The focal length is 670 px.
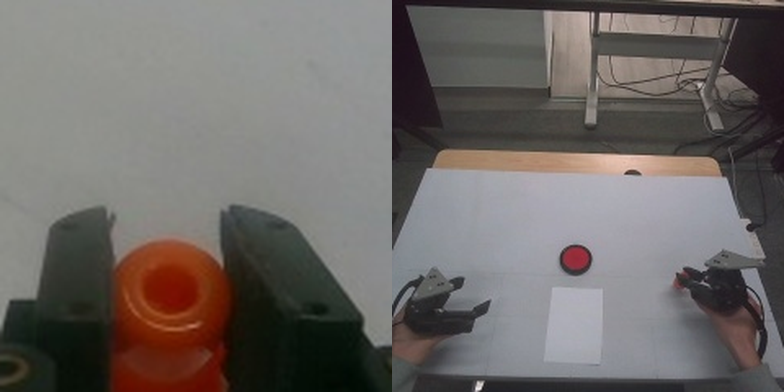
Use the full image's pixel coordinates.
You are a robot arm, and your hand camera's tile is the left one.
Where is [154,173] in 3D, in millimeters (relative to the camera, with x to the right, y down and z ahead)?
(-11, -6, 174)

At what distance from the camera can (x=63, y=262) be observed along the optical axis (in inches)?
3.44

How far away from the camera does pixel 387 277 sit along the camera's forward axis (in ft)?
0.526

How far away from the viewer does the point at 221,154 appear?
0.587ft

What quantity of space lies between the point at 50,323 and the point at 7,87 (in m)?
0.130

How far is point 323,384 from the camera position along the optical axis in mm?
77

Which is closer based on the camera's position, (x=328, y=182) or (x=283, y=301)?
(x=283, y=301)

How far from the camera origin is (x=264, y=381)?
0.267ft

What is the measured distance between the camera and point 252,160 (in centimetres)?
17.8

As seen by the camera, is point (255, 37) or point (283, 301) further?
point (255, 37)

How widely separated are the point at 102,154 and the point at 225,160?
0.032 m

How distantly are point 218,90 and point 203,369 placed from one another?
0.110 meters

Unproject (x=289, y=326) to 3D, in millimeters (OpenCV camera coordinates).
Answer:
(10, 15, 76)

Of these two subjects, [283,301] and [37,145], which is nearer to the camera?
[283,301]

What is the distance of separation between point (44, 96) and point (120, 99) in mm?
22

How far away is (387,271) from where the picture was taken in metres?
0.161

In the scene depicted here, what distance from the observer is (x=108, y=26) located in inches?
8.11
